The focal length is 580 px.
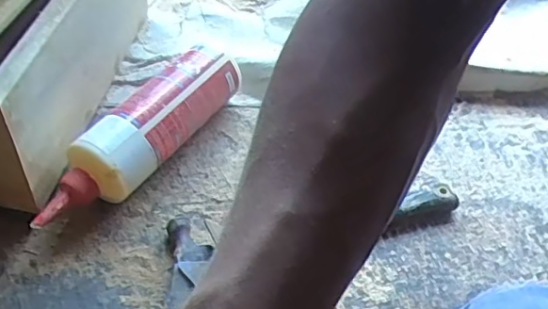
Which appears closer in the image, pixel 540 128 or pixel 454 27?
pixel 454 27

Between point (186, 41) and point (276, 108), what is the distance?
0.45 m

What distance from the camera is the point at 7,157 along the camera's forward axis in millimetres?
448

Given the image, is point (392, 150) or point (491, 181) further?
point (491, 181)

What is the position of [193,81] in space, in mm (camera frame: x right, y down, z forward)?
(-75, -68, 539)

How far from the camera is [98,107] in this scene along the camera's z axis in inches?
23.40

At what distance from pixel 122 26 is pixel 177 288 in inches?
14.65

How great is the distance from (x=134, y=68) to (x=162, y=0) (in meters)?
0.14

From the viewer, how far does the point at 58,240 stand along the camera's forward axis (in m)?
0.49

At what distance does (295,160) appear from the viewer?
0.24 meters

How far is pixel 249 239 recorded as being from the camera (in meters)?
0.23

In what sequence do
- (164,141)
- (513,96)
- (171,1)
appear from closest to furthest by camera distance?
(164,141)
(513,96)
(171,1)

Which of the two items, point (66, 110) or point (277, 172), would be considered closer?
point (277, 172)

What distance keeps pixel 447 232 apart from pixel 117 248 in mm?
297

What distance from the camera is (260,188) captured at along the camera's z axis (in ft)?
0.78

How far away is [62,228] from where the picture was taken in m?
0.50

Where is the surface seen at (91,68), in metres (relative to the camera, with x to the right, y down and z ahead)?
(-0.177, -0.084, 0.564)

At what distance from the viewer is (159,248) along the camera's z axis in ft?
1.63

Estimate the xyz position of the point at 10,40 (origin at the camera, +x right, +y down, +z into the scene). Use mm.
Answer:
(-201, -87, 441)

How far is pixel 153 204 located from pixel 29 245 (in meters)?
0.11

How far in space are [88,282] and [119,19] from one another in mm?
322

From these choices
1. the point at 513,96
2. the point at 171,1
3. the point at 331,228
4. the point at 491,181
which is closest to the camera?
the point at 331,228

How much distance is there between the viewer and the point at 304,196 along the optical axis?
0.23 metres
